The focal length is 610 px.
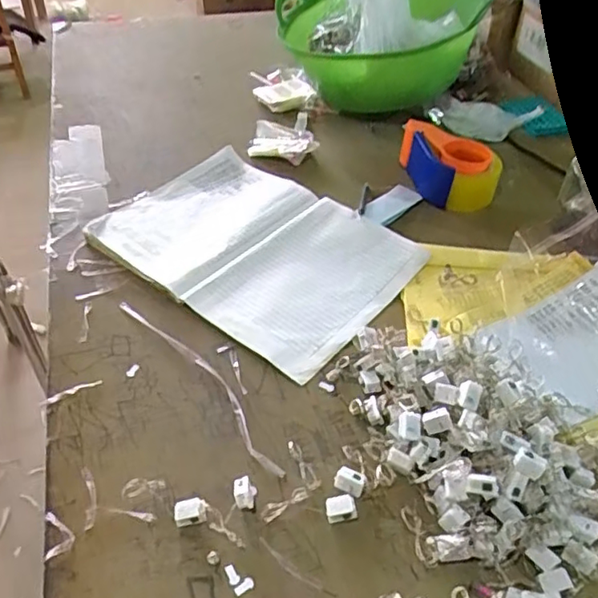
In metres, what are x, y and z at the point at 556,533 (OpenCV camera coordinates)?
(0.235, 0.214, 0.551)

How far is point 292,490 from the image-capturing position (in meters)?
0.588

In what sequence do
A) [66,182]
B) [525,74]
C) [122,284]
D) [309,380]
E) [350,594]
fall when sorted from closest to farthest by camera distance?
[350,594]
[309,380]
[122,284]
[66,182]
[525,74]

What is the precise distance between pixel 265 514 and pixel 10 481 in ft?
3.390

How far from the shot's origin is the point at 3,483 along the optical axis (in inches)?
53.49

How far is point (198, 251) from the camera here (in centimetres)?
82.9

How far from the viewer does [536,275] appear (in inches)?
31.11

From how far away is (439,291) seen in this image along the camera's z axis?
0.796 m

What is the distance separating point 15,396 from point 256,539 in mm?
1143

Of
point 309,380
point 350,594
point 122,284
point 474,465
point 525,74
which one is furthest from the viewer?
point 525,74

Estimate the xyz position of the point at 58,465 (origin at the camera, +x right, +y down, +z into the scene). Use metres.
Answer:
(-0.240, 0.166, 0.603)

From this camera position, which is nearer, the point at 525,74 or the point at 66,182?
the point at 66,182

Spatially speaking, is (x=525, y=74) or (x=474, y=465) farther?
(x=525, y=74)

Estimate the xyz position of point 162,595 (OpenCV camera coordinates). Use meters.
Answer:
(-0.117, 0.254, 0.517)

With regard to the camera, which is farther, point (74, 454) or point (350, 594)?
point (74, 454)

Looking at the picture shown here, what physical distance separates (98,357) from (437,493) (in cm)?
40.4

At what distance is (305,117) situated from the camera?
1146 mm

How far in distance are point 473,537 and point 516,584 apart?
50 millimetres

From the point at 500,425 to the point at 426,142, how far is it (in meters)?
0.528

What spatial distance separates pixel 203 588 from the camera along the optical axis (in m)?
0.521

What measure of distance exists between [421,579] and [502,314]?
348 mm

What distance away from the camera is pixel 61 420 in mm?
640

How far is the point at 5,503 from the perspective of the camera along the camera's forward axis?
4.338 ft
